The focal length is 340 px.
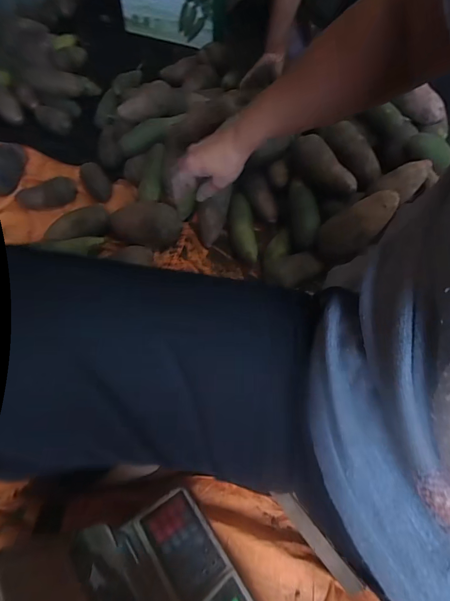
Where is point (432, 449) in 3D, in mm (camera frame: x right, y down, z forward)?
(102, 73, 169)

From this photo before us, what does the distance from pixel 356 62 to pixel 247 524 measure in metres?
0.606

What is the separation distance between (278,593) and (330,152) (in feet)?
2.528

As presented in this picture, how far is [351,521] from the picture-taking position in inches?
8.56

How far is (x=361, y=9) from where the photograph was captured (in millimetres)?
294

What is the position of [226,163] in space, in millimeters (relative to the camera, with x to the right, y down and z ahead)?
(2, -178, 446)

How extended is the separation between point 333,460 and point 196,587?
1.144 feet

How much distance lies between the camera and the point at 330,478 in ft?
0.757

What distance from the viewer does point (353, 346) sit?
24.8 cm

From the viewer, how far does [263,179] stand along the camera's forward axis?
769 mm

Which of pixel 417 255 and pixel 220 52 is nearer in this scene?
pixel 417 255

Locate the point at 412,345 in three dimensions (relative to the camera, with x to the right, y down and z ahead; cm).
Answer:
(10.0, 2.4, 18.2)

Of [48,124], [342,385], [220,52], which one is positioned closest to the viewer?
[342,385]

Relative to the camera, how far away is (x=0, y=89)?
38.53 inches

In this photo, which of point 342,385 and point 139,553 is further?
point 139,553

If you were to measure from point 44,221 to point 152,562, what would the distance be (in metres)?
0.743

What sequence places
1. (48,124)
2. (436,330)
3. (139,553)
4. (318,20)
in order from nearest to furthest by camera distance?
(436,330)
(139,553)
(318,20)
(48,124)

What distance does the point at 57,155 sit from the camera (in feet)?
3.079

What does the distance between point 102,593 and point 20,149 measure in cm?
97.7

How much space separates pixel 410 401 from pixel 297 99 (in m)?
0.336

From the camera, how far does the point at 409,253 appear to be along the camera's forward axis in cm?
20.4

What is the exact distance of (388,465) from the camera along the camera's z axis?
8.23 inches

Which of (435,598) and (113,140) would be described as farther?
(113,140)
